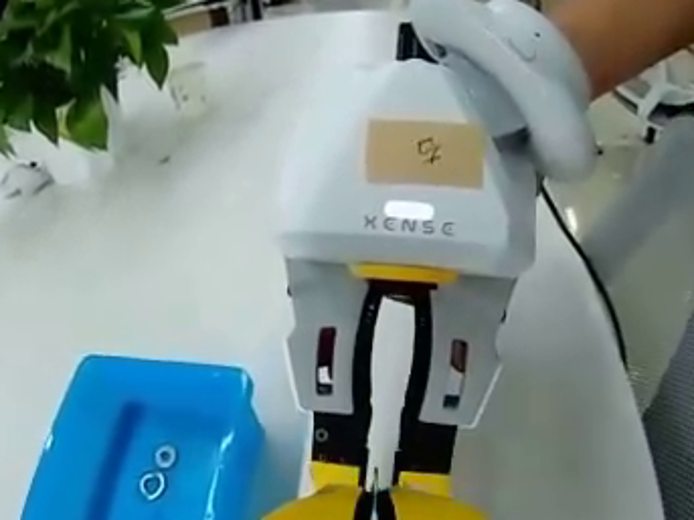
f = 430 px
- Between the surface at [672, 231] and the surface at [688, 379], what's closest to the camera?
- Looking at the surface at [672, 231] and the surface at [688, 379], what sits nearer the lens is the surface at [688, 379].
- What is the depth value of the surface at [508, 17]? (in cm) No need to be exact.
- The surface at [508, 17] is at a depth of 9 cm.
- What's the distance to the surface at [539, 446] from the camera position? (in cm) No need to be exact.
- The distance from the camera to the surface at [539, 446] comes out to 22 cm.
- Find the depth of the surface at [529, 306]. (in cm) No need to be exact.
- The estimated depth of the surface at [529, 306] from the camera is 31 cm.
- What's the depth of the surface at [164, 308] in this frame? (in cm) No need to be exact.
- The distance from the camera to the surface at [164, 308] is 34 cm.
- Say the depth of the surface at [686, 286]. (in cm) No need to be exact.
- The surface at [686, 286] lies at roughly 26 cm from the camera.
